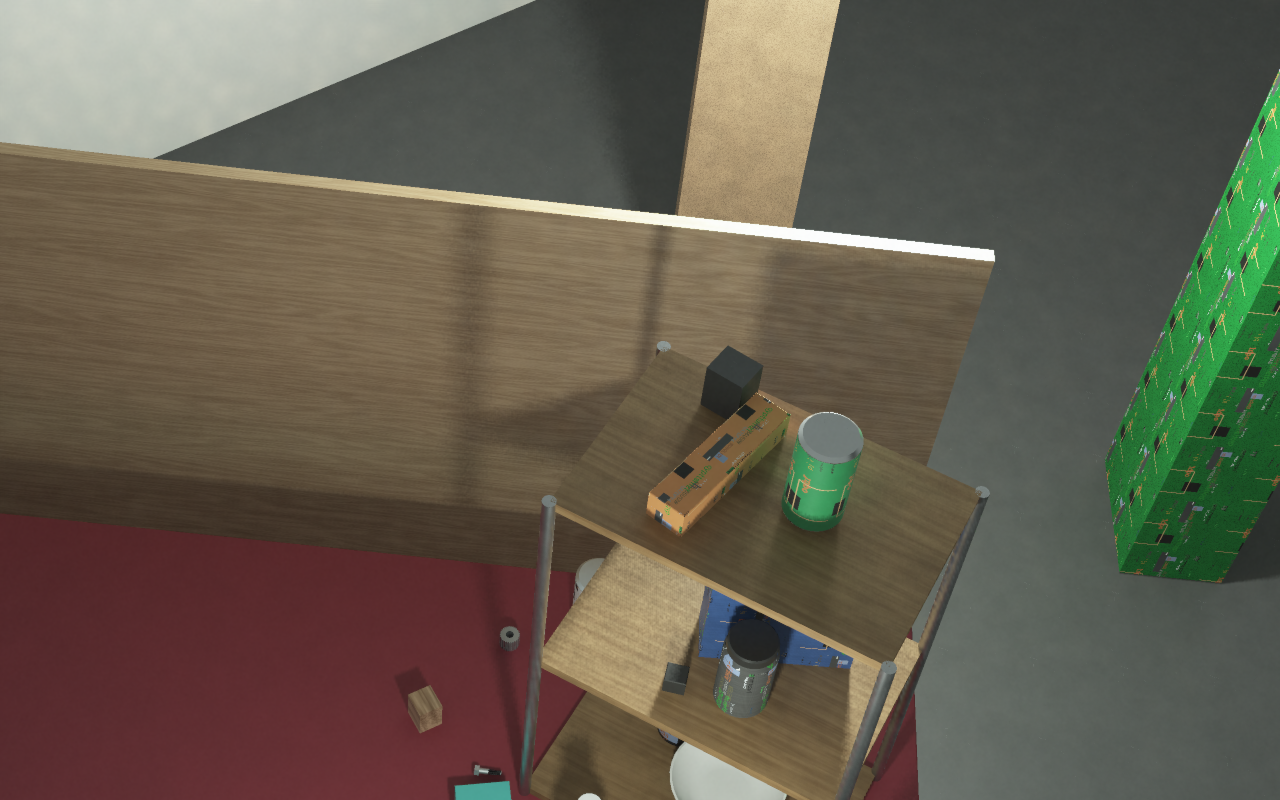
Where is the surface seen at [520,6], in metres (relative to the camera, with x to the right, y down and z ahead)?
(-0.306, -1.007, 4.732)

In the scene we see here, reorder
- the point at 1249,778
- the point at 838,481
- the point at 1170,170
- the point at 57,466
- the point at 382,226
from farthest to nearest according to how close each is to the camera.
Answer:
the point at 1170,170
the point at 1249,778
the point at 57,466
the point at 382,226
the point at 838,481

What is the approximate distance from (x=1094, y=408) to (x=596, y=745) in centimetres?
195.5

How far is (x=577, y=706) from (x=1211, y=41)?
3.22 metres

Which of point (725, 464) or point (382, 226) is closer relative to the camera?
point (725, 464)

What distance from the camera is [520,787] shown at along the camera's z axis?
7.733 ft

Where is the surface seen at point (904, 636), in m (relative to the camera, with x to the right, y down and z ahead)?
(0.263, 0.235, 1.839)

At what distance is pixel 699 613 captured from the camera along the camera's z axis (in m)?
2.20

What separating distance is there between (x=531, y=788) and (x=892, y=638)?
27.74 inches

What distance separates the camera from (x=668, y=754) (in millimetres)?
2413

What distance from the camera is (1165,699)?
353.8cm

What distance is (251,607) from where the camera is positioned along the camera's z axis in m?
2.52

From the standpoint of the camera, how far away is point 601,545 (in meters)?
2.87

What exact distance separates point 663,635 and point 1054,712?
5.105 feet

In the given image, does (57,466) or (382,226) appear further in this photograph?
(57,466)

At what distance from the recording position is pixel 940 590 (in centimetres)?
210.2

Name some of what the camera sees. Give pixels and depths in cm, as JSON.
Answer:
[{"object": "jar", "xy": [746, 668], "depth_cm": 203.2}, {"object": "can", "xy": [821, 471], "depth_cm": 183.4}]

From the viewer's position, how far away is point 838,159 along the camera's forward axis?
446.0 centimetres
